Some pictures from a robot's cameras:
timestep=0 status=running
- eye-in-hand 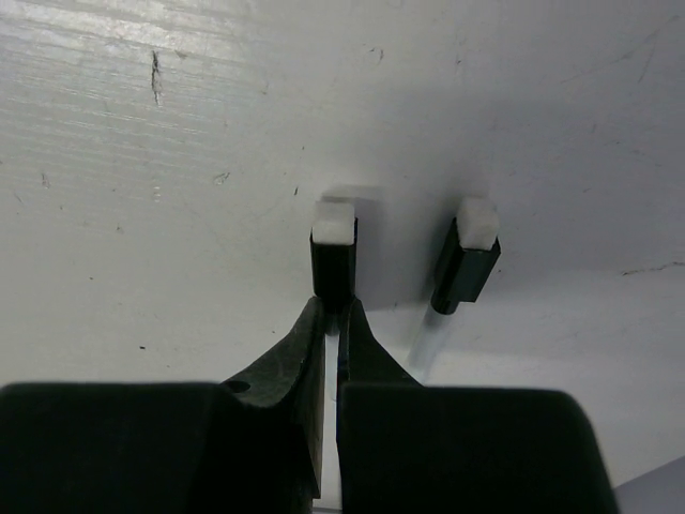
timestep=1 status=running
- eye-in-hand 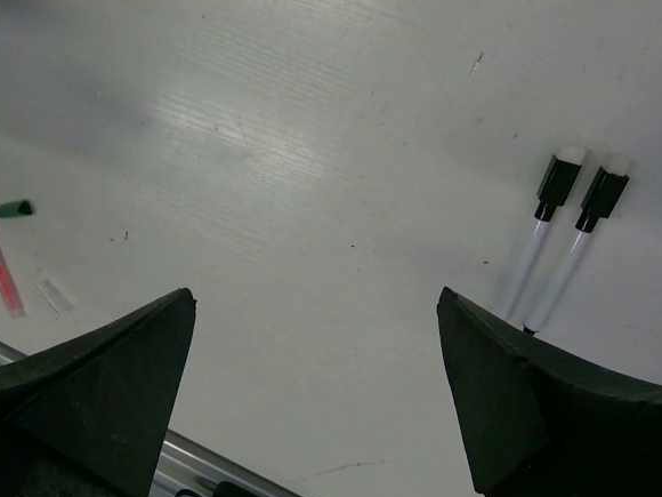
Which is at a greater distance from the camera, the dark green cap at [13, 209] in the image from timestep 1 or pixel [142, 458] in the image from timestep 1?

the dark green cap at [13, 209] in the image from timestep 1

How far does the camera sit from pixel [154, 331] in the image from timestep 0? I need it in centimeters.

About 17.0 centimeters.

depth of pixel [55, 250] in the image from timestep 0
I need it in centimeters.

Roughly 13.7 centimeters.

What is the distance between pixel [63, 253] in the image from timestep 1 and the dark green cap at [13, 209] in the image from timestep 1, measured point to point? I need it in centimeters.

Roughly 5.0 centimeters in a straight line.

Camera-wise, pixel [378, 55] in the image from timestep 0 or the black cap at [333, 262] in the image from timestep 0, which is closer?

It's pixel [378, 55] in the image from timestep 0.

